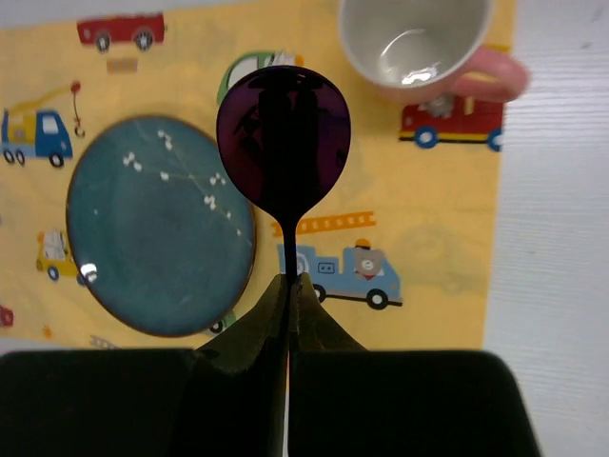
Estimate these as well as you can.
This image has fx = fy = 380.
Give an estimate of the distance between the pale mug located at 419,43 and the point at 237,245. 9.0 inches
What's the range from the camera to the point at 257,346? 3.1 inches
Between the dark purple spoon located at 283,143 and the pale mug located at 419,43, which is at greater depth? the pale mug
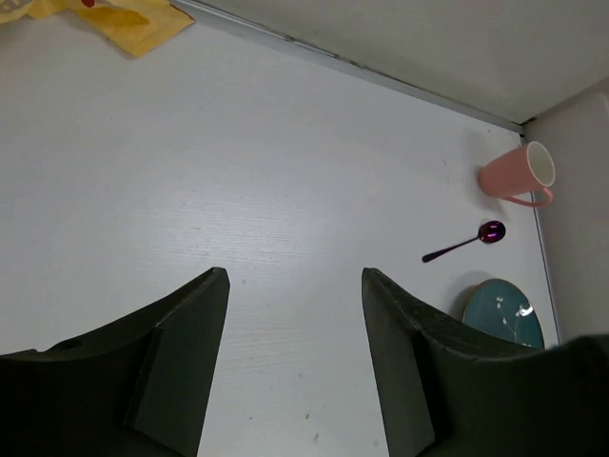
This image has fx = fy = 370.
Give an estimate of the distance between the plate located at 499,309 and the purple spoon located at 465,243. 5.0 inches
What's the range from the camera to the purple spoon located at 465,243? 25.4 inches
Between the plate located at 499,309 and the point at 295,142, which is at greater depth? the plate located at 499,309
